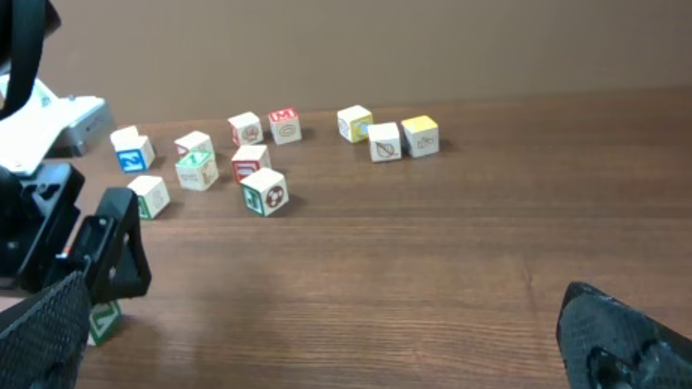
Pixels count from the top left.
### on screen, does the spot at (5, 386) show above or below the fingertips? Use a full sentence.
The spot at (5, 386) appears below the fingertips in the image.

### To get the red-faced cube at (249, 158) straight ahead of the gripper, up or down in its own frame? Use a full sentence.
In the gripper frame, pointing straight at the red-faced cube at (249, 158) requires the gripper to move down.

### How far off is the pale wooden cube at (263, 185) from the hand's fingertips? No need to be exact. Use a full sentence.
The pale wooden cube at (263, 185) is located 35 cm from the end effector's fingertips.

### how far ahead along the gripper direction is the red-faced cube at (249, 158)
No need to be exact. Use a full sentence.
In the gripper's forward direction, the gap from the tips to the red-faced cube at (249, 158) measures 36 cm.

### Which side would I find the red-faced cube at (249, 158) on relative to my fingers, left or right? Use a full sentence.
Horizontally, the red-faced cube at (249, 158) is offset from the gripper to the left.

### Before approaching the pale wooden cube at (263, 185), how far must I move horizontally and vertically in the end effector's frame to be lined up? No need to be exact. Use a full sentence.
The sideways and vertical offset from the gripper's axis to the pale wooden cube at (263, 185) is 6 cm left and 16 cm down.

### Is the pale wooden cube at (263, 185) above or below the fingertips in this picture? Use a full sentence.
The pale wooden cube at (263, 185) appears above the fingertips in the picture.

